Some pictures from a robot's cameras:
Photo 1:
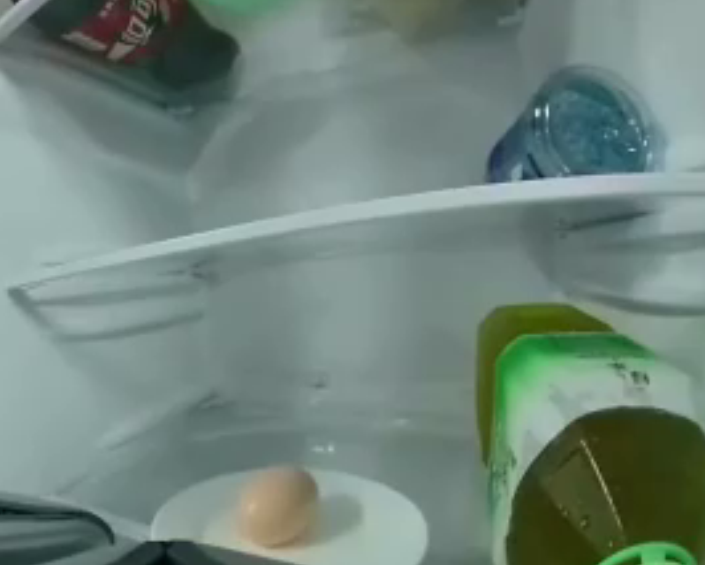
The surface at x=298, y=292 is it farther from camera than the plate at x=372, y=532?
Yep.
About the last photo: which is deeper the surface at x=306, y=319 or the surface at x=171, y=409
surface at x=306, y=319
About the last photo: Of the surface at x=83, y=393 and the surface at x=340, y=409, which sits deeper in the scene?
surface at x=340, y=409
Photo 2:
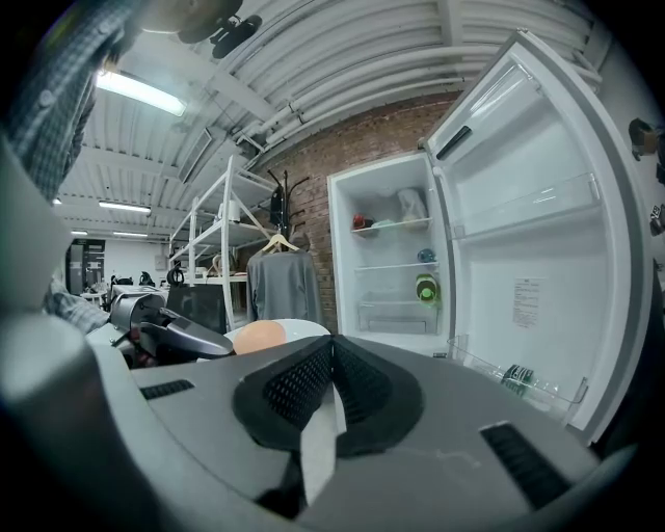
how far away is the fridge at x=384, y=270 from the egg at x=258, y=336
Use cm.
94.4
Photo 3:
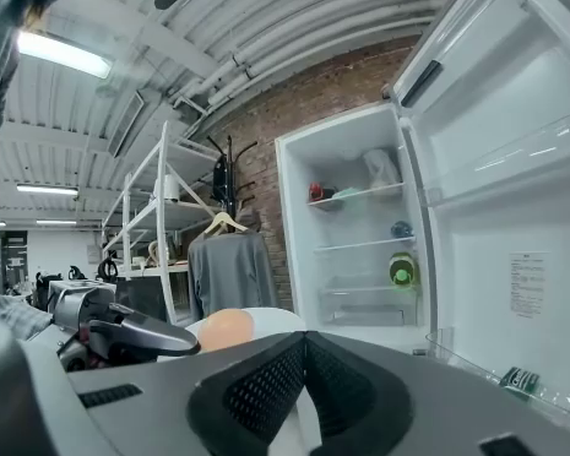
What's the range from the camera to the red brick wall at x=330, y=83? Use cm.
121.0
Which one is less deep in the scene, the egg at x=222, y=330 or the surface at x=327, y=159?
egg at x=222, y=330
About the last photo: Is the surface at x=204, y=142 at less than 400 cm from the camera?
Yep.
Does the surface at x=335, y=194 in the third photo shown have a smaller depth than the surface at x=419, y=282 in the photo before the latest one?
Nope.
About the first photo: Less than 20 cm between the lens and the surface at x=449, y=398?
Nope.
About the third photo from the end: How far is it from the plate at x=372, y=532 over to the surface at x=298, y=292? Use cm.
29.1
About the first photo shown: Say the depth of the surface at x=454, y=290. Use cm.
43.3
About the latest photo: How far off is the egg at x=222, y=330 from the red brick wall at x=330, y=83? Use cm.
163.5
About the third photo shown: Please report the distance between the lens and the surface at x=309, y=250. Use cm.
73.6
